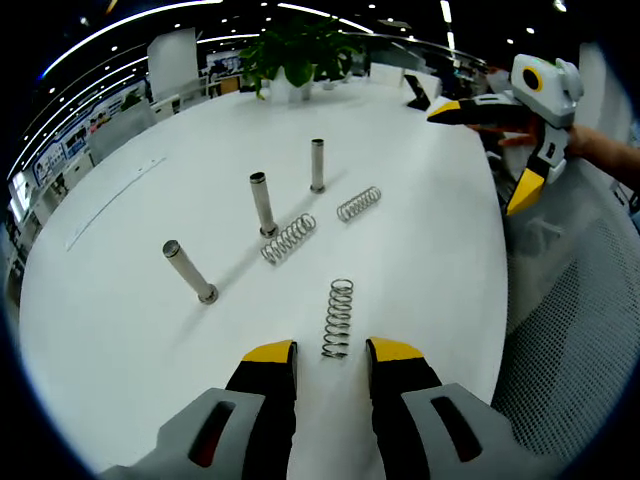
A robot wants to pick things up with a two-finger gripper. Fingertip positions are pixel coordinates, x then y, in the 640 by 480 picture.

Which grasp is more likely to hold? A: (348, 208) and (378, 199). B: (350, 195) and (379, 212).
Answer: B

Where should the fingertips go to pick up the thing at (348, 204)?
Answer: [[347, 197], [373, 214]]

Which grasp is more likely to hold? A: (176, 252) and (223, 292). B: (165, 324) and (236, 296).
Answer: A

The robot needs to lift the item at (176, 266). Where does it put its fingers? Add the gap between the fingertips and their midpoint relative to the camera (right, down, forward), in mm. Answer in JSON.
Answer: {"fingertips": [[174, 291], [208, 258]], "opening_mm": 34, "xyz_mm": [-93, 22, 121]}

